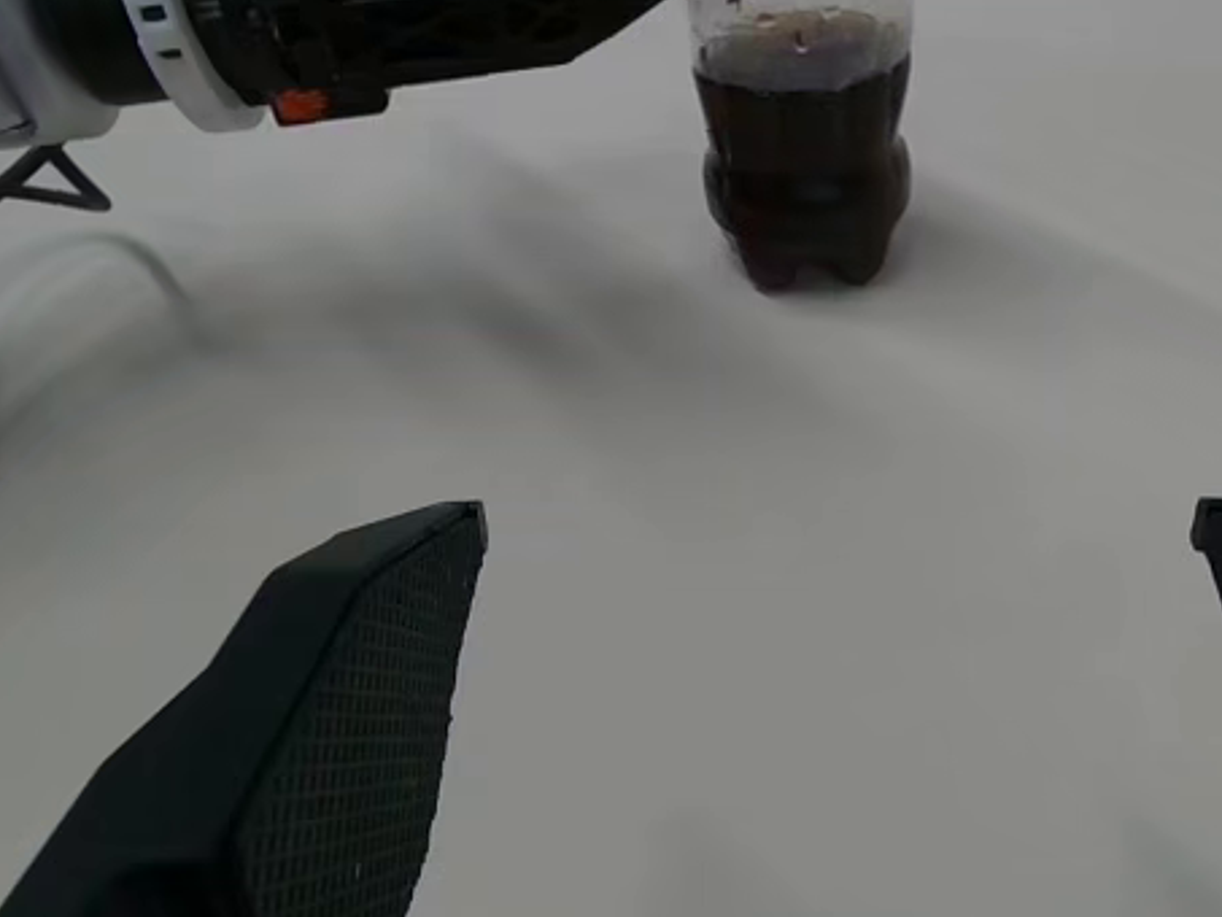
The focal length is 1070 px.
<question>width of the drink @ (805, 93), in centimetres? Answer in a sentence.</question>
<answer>The drink @ (805, 93) is approximately 5.6 centimetres in width.</answer>
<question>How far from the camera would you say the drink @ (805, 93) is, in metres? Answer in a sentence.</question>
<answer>The drink @ (805, 93) is at a depth of 0.275 metres.</answer>
